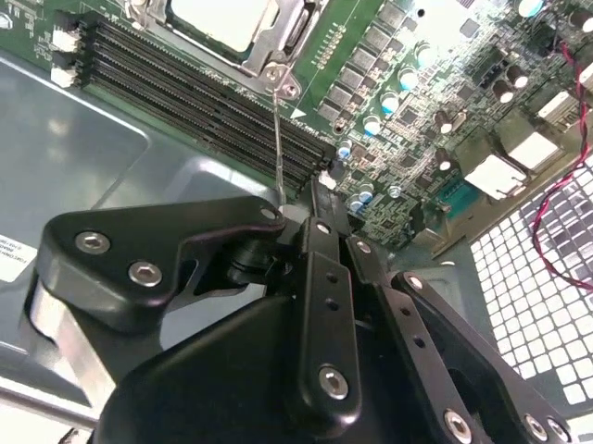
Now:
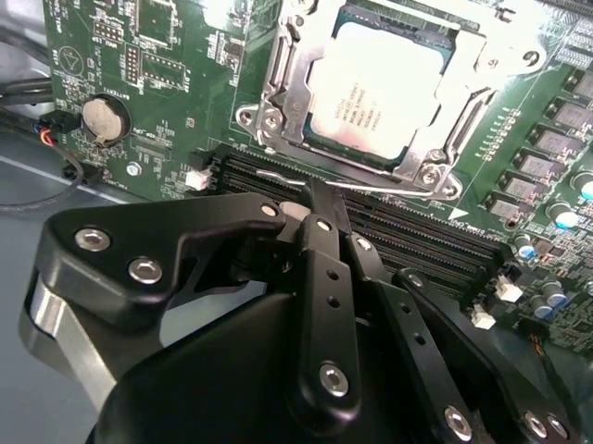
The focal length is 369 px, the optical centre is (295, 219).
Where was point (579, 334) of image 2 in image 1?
[385, 230]
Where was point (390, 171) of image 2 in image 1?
[240, 64]
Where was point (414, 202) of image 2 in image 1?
[263, 97]
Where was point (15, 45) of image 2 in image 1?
out of view
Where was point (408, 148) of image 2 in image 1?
[253, 44]
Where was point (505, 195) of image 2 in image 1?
[333, 102]
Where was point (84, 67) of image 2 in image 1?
out of view
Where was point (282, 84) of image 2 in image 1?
out of view
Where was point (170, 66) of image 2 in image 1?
out of view
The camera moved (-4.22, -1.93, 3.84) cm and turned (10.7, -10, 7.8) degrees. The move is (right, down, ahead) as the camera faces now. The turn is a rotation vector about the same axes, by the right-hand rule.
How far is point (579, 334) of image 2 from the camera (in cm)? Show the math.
Match in image 1: (385, 230)
Lens distortion: small
Without the rotation = (385, 230) rotated by (-10.7, 10, -7.8) degrees = (465, 285)
Disparity in x = 465 - 579 = -114 px
Pixels from centre = 465 - 295 = 170 px
Depth = (focal length * move right - pixels from centre * move ahead) / disparity = (369 * (-4.22) - 170 * 3.84) / (-114) = (-1557.18 - 652.8) / (-114) = -2209.98 / (-114) = 19.4 cm
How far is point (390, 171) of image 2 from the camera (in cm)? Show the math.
Match in image 1: (240, 64)
Lens distortion: small
Without the rotation = (240, 64) rotated by (-10.7, 10, -7.8) degrees = (291, 145)
Disparity in x = 291 - 390 = -99 px
Pixels from centre = 291 - 295 = -4 px
Depth = (focal length * move right - pixels from centre * move ahead) / disparity = (369 * (-4.22) - (-4) * 3.84) / (-99) = (-1557.18 - (-15.36)) / (-99) = -1541.82 / (-99) = 15.6 cm
